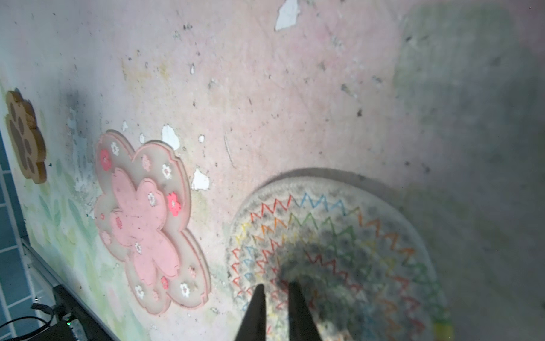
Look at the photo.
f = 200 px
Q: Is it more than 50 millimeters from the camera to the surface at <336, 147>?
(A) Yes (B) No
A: A
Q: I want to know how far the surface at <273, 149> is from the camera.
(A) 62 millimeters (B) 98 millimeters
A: B
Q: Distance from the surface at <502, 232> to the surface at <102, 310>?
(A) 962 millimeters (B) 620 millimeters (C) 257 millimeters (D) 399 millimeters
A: D
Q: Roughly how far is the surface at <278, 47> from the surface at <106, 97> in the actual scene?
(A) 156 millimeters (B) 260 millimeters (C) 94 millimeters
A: A
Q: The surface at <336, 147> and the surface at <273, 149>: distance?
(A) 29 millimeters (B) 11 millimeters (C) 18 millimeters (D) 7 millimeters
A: A
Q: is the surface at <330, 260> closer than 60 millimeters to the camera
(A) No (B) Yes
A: A
